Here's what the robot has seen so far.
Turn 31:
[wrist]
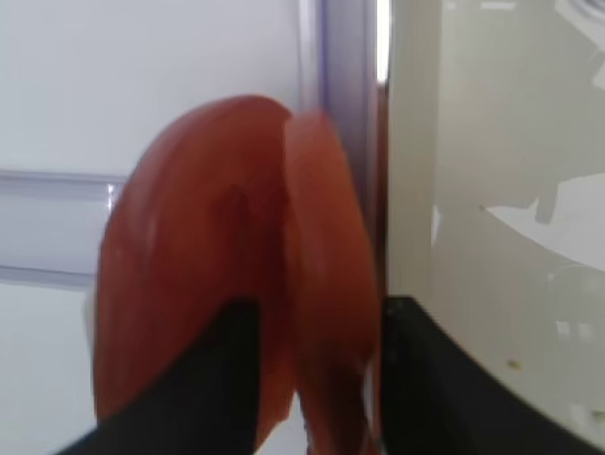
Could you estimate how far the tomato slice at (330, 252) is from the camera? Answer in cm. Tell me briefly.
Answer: About 10.1 cm.
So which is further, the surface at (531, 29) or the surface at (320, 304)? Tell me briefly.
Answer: The more distant is the surface at (531, 29).
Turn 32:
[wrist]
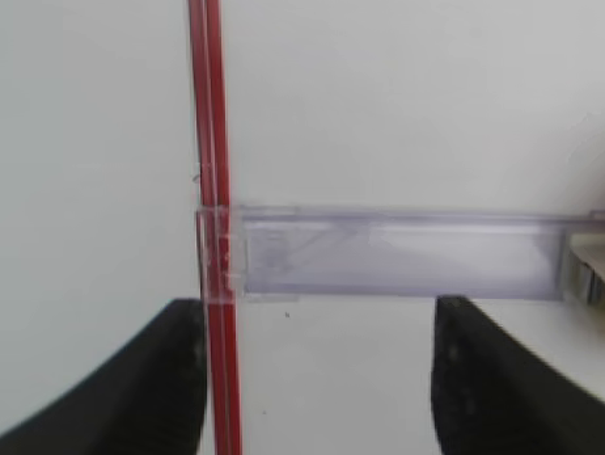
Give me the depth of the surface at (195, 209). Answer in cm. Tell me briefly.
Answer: That's 24.0 cm.
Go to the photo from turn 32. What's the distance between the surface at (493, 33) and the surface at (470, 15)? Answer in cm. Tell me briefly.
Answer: Approximately 1.0 cm.
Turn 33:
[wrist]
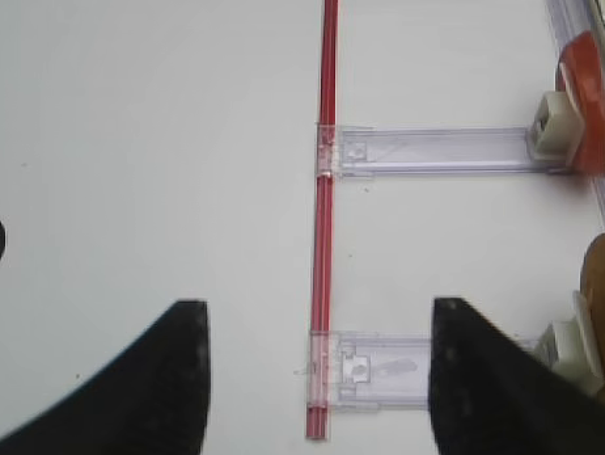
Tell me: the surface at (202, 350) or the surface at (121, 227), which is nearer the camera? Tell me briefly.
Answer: The surface at (202, 350) is nearer.
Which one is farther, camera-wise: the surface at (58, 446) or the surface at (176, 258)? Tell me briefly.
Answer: The surface at (176, 258).
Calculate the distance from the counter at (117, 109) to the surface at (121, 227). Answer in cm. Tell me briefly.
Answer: Just about 9.8 cm.
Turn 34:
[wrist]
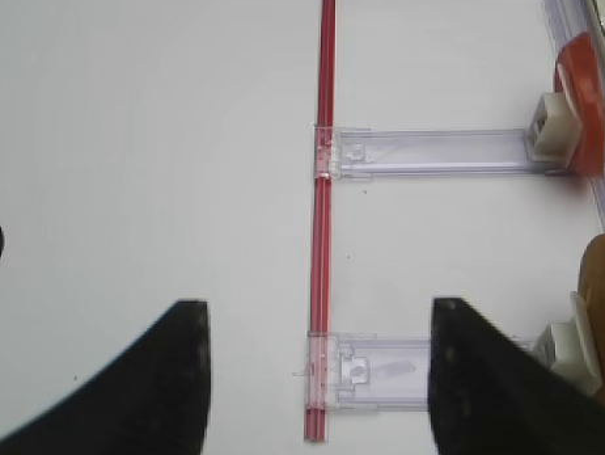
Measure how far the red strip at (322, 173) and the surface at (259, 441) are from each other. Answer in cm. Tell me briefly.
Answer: approx 16.2 cm
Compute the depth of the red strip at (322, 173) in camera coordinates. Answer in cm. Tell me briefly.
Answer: About 40.1 cm from the camera.
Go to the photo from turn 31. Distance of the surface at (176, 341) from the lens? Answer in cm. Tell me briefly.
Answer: I'd say 11.0 cm.
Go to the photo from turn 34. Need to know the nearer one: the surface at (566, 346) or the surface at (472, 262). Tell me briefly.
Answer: the surface at (566, 346)
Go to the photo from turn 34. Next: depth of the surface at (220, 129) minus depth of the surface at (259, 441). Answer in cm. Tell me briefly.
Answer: by 10.6 cm
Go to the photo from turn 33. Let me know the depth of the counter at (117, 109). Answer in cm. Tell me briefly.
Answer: It's roughly 44.6 cm from the lens.
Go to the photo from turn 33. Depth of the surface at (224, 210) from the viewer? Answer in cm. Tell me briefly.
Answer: It's 39.4 cm away.
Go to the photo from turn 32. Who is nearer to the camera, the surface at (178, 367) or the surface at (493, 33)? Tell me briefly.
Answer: The surface at (178, 367) is the nearer one.
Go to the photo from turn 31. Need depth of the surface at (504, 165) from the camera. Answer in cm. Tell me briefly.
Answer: Looks like 14.6 cm.
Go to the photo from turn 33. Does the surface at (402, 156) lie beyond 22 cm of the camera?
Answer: Yes
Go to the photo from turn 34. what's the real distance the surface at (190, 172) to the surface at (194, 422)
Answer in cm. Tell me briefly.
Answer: Looks like 31.5 cm.
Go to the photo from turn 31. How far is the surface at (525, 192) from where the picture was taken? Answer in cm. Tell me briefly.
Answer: Maybe 14.7 cm.
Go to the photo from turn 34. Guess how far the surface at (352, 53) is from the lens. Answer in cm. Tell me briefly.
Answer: The surface at (352, 53) sits about 45.4 cm away.
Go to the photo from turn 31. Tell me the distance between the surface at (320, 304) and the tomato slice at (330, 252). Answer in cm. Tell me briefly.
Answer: Estimated: 0.9 cm.
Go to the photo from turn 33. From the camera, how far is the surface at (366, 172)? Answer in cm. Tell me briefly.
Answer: Its depth is about 39.9 cm.
